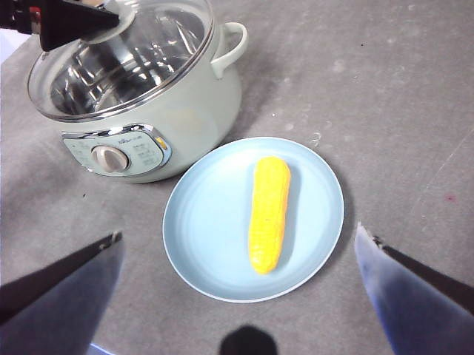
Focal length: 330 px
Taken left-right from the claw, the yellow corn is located 2.8 centimeters right.
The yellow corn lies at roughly 33.7 centimeters from the camera.
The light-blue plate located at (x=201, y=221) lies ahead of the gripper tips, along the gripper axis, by 23.1 centimeters.
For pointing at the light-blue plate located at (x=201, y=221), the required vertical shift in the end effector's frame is down.
